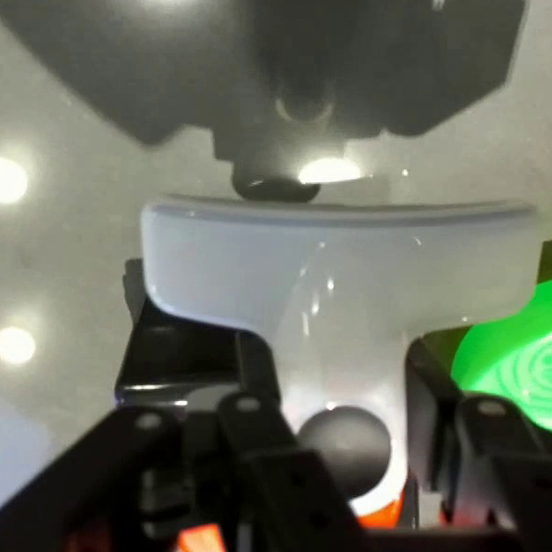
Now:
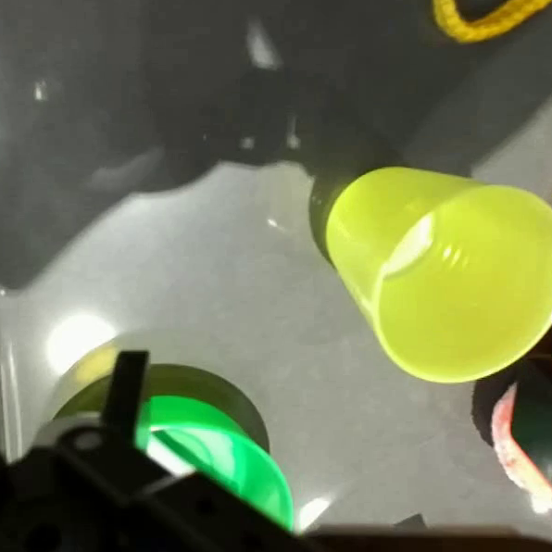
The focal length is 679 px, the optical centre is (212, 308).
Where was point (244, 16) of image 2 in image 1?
out of view
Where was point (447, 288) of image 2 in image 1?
out of view
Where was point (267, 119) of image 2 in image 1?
out of view
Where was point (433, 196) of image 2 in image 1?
out of view
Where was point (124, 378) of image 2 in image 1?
on the gripper
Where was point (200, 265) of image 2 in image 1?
out of view
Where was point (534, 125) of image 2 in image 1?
out of view
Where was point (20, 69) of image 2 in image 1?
out of view
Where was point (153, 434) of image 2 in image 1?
out of view
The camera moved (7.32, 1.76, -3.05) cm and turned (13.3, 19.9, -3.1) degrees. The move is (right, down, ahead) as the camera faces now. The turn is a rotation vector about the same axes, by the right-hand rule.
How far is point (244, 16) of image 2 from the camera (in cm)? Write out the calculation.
In image 1: out of view, so can't triangulate
Estimated depth ≈ 27.8 cm
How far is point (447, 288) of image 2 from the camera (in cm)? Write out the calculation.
In image 1: out of view, so can't triangulate
Estimated depth ≈ 29.5 cm
